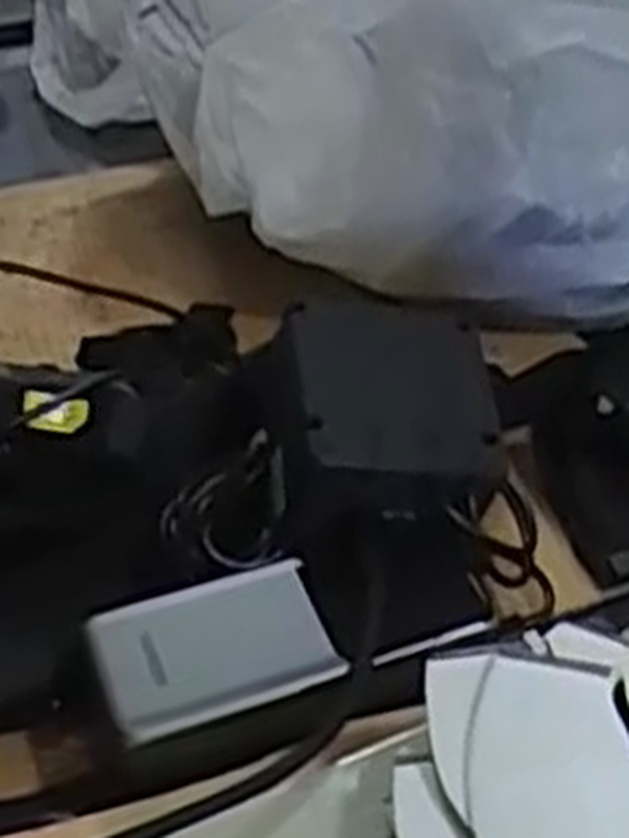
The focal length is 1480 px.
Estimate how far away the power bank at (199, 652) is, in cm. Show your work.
Endpoints: (102, 692), (321, 620)
Physical span ≈ 7.2 cm
Span in the image = √((321 − 102)² + (692 − 620)²) = 231 px
Depth = focal length × physical span ÷ span in the image = 1480 × 7.2 ÷ 231 = 46.1 cm
